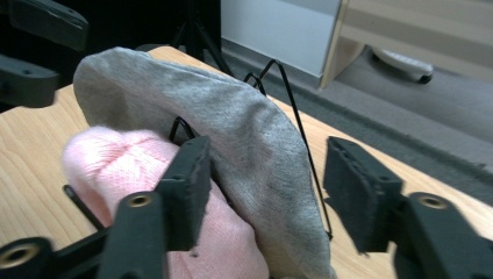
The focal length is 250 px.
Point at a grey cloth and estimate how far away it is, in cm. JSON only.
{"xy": [136, 90], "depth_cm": 14.1}
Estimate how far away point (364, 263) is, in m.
0.259
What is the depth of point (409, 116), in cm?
130.6
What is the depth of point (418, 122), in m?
1.279
